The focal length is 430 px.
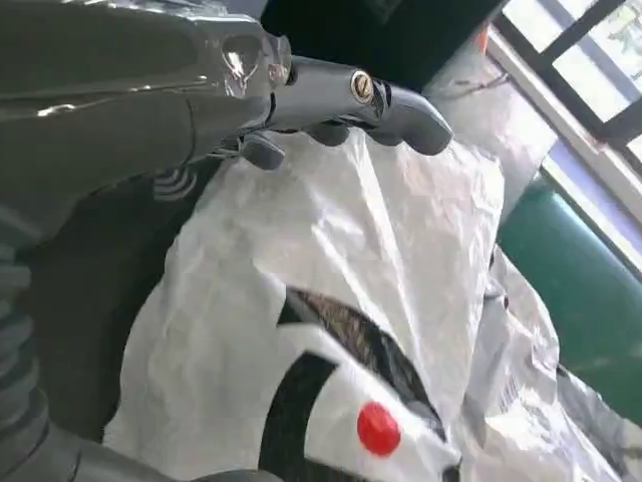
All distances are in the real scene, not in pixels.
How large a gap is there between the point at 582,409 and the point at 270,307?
42.5cm

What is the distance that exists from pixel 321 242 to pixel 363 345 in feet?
0.17

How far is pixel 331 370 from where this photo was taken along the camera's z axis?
174 mm

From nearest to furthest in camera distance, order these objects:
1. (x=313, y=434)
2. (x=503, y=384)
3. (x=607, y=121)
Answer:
(x=313, y=434) → (x=503, y=384) → (x=607, y=121)

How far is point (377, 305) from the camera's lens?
214 mm

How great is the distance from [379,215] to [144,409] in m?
0.15

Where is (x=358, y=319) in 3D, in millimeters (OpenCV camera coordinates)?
(18, 37, 200)

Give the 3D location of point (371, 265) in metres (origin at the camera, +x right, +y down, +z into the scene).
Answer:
(0.026, 0.013, 0.220)

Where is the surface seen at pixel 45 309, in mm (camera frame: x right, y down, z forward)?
(-135, 34, 215)

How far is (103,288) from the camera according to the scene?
23.1 centimetres

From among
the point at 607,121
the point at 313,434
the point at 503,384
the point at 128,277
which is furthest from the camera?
the point at 607,121

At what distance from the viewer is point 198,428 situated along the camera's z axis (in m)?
0.17

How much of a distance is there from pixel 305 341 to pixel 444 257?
12.4 centimetres

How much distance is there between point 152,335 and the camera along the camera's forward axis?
0.595 feet

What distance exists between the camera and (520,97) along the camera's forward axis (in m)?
0.66

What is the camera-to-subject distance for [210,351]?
17.5cm

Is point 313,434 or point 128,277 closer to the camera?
point 313,434

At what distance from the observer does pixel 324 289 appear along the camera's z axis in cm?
19.6

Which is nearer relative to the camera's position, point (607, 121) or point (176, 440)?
point (176, 440)

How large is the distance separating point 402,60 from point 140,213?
21.1 centimetres

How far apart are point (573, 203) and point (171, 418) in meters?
0.75

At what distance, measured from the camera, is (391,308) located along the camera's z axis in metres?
0.22

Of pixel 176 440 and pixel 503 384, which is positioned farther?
pixel 503 384
